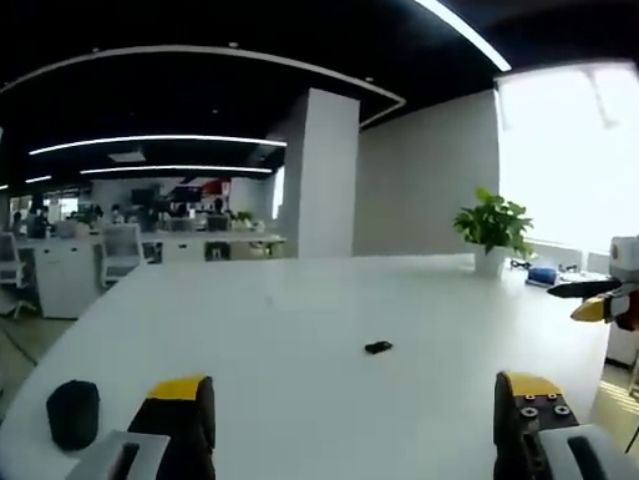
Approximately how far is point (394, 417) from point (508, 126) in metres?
2.781

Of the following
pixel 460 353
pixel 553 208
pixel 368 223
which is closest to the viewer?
pixel 460 353

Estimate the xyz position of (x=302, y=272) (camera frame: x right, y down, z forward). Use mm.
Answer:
(-60, 110, 897)

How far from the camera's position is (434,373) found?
0.932 feet

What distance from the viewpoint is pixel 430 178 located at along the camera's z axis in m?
2.920

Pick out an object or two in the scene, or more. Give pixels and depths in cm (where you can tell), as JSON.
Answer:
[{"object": "potted plant", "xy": [491, 230], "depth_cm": 89.4}, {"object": "white table", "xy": [310, 317], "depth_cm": 48.8}, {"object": "black mouse", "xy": [72, 414]}, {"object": "small black buckle", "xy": [378, 347], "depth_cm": 35.9}]

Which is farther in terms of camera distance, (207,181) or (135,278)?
(207,181)

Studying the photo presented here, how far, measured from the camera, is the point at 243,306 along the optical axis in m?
0.535

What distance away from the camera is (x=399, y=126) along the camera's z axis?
3.403m

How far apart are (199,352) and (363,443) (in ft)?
0.829

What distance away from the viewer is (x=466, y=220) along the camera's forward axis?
1.021 m

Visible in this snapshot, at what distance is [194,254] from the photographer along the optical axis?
223.1 cm

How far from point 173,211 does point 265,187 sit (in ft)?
6.630

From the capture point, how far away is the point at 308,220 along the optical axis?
3.054m

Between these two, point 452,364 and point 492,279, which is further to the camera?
point 492,279

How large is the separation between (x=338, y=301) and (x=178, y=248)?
2.058 metres

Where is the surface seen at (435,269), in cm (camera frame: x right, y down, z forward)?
(48.3, 12.3, 102.6)

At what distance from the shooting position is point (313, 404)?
0.234 meters
